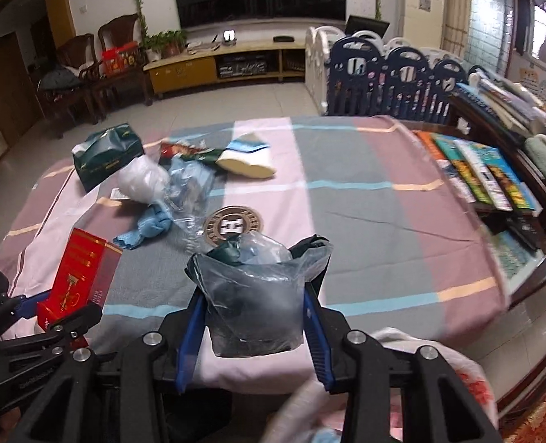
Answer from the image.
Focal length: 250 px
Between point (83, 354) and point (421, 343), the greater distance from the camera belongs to point (421, 343).
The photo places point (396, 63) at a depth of 121.1 cm.
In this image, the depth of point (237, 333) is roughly 10.5 cm.
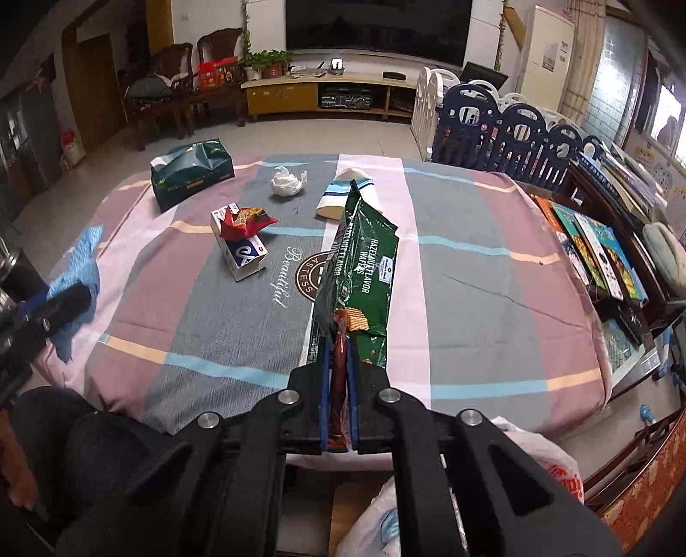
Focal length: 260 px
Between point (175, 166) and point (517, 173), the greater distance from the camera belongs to point (517, 173).
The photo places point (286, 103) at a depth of 182.7 cm.
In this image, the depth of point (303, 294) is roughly 29.1 cm.
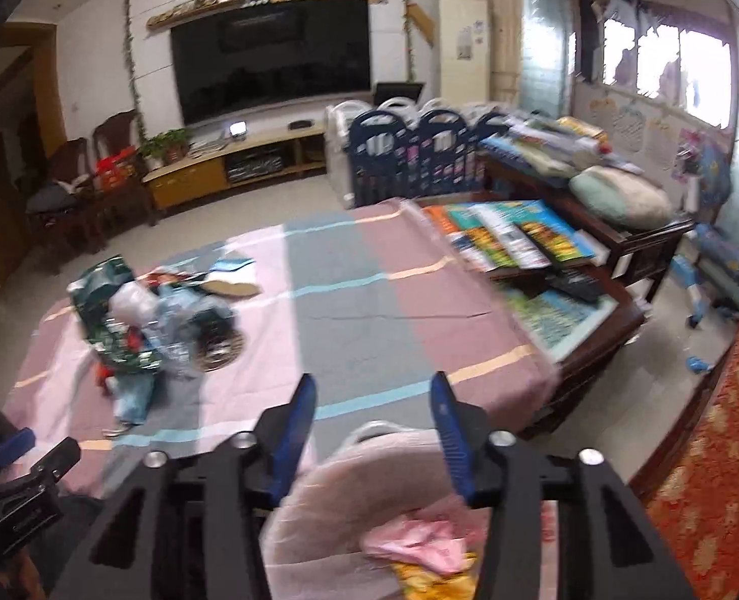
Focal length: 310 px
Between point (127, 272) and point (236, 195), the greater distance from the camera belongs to point (236, 195).
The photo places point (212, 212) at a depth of 198.4 cm.
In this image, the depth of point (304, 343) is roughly 39.2 cm.
